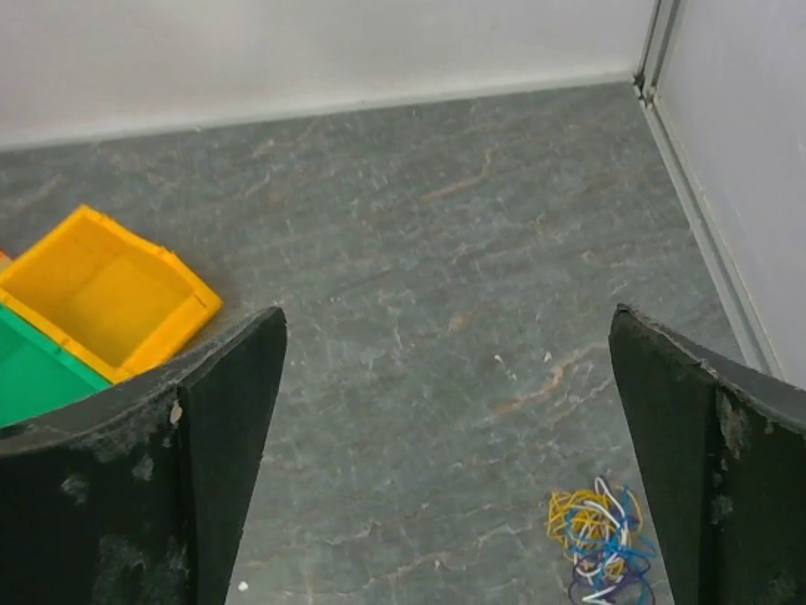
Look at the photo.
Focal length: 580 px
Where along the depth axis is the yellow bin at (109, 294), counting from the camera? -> About 62.3 cm.
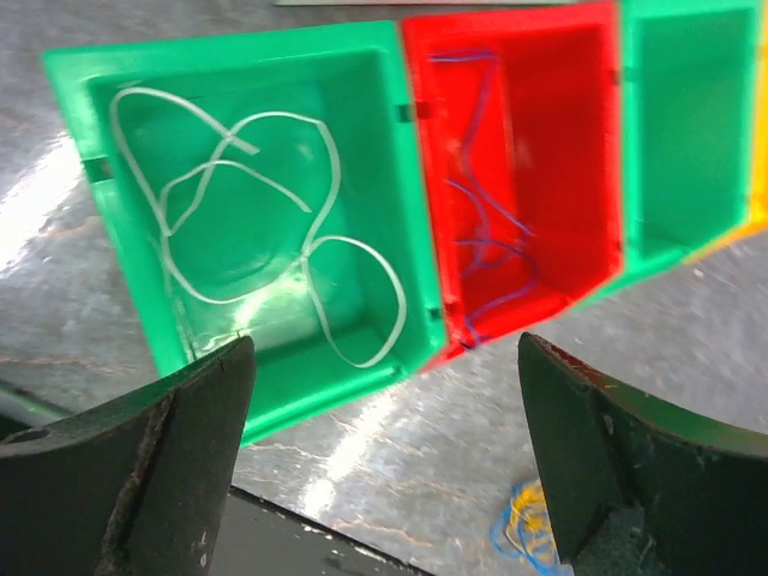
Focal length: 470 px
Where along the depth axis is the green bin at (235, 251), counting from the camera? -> About 24.4 cm.
